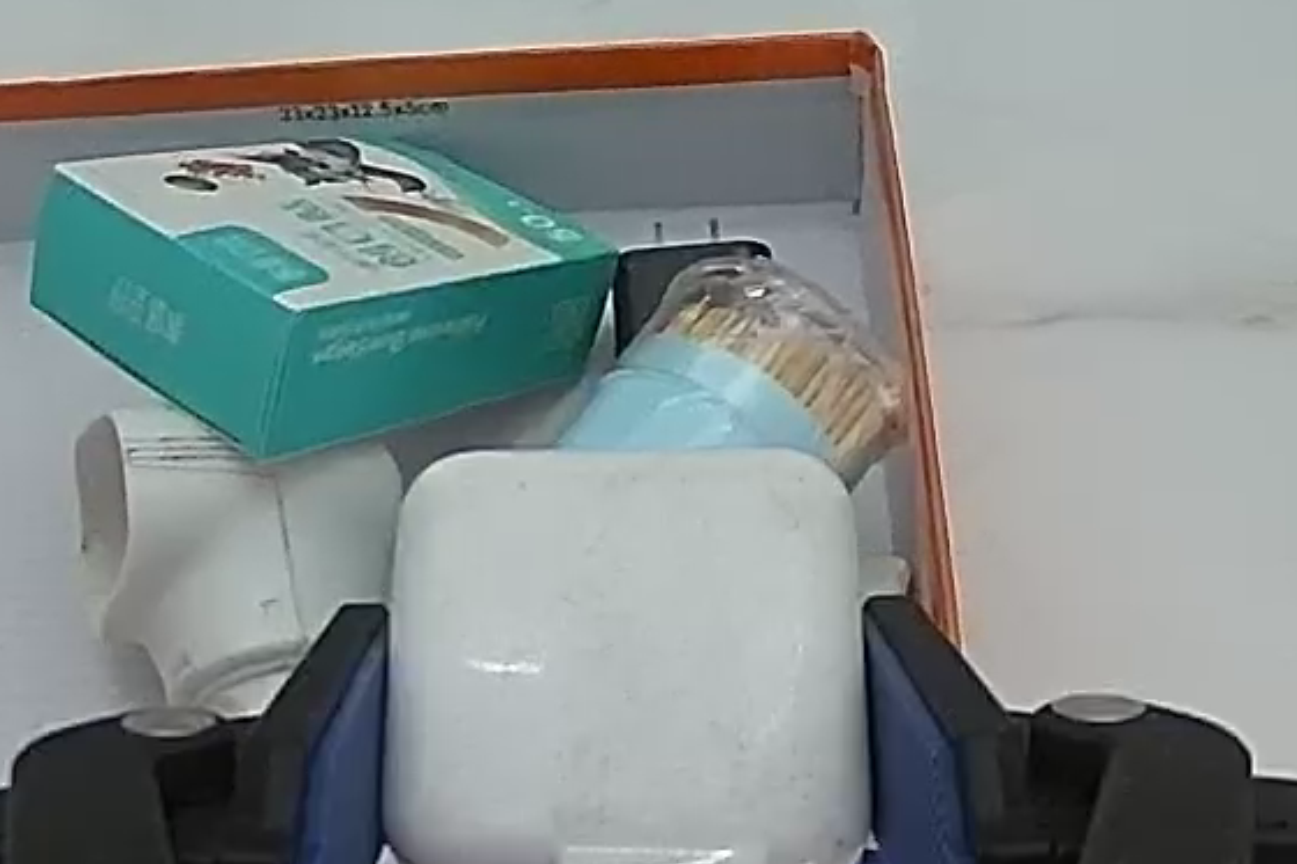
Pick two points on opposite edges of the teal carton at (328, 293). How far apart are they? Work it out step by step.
Real span ≈ 11.3 cm
Edge pixels: (59, 319), (612, 266)
Apparent span = √((612 − 59)² + (319 − 266)²) = 556 px
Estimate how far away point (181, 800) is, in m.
0.100
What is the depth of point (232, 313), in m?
0.292
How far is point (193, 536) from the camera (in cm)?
29.2
